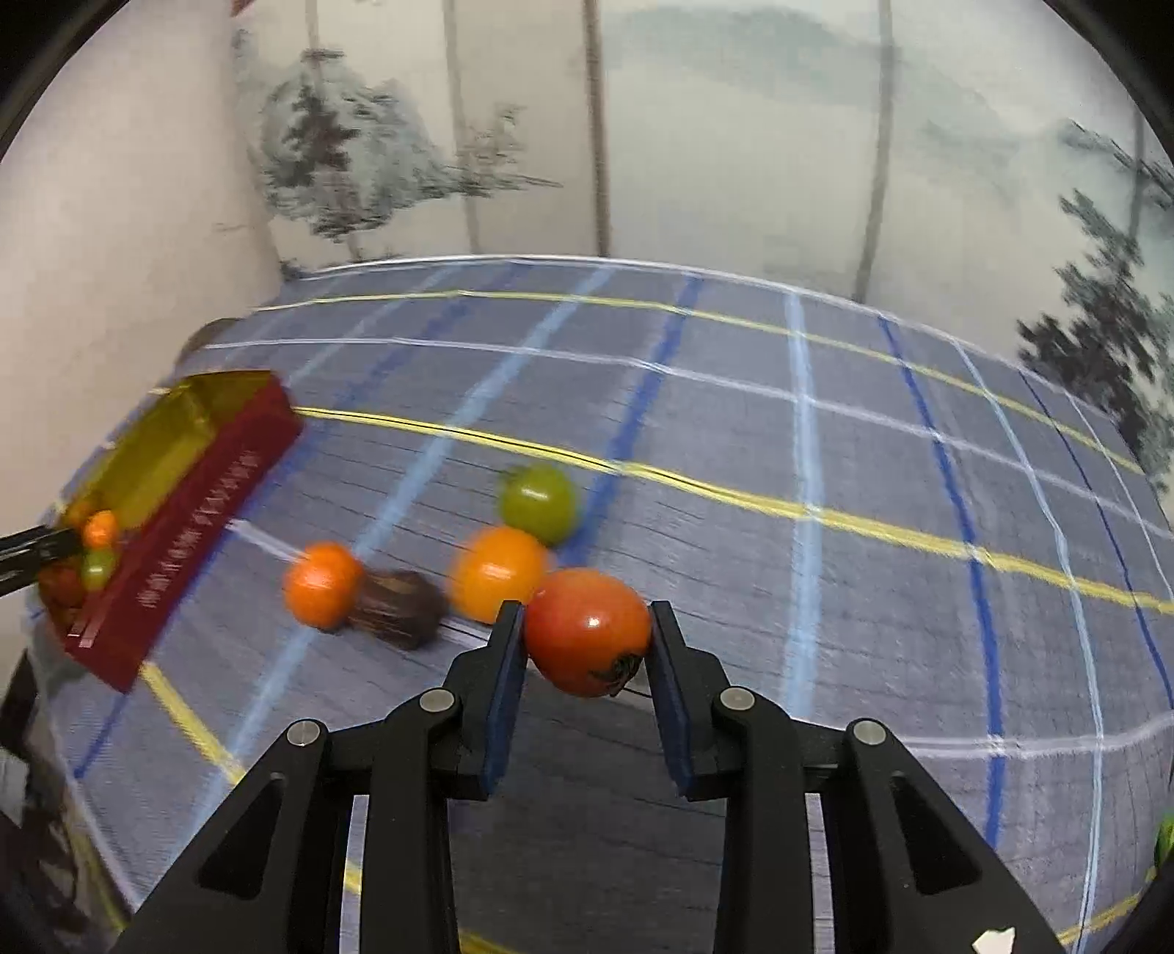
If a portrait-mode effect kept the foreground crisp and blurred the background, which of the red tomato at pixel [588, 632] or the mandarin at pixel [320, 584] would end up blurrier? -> the mandarin
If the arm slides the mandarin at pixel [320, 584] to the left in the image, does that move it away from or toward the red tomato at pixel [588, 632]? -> away from
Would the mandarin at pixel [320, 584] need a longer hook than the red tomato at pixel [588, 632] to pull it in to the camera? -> yes
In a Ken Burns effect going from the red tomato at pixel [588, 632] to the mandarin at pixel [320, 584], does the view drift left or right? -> left
